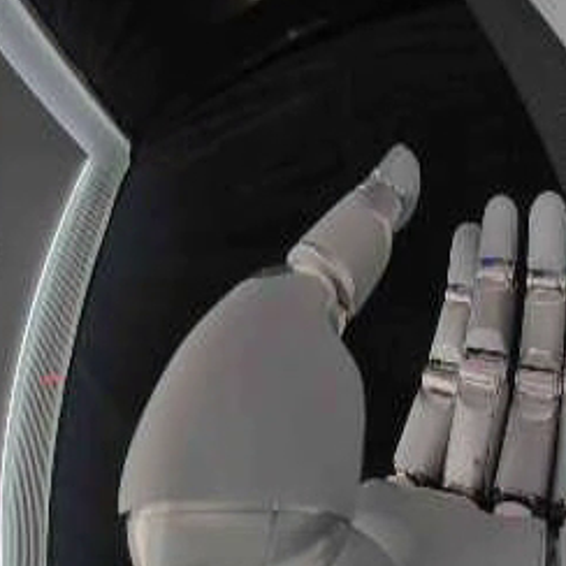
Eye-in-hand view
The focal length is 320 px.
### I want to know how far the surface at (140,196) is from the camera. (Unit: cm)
That's 139 cm.

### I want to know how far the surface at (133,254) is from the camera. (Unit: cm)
That's 124 cm.

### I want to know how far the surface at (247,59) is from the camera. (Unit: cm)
That's 127 cm.

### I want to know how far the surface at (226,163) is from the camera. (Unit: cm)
That's 111 cm.

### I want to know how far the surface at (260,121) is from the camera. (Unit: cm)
That's 111 cm.

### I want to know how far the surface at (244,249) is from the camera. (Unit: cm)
That's 90 cm.

